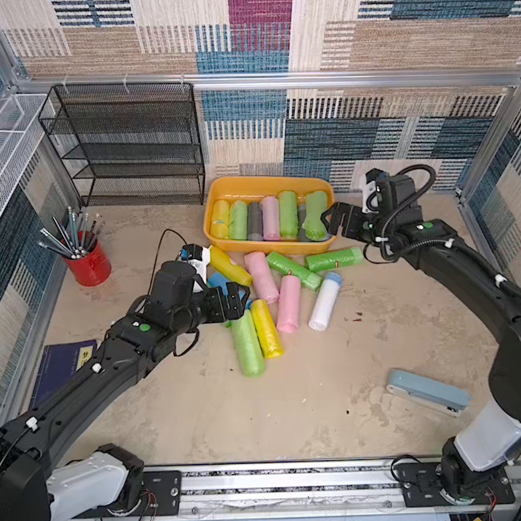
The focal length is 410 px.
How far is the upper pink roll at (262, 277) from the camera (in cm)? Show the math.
Endpoints: (250, 250), (273, 304)
Physical size: about 15.2 cm
Apparent size = sqrt((273 - 250)^2 + (304 - 250)^2) = 59 px
Distance from the camera = focal length * physical size / apparent size = 410 * 15.2 / 59 = 105.6 cm
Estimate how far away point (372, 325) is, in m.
0.96
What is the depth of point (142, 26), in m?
0.87
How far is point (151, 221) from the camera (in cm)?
117.8
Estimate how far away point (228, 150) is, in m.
1.15
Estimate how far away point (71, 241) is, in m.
1.00
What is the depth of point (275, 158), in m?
1.17
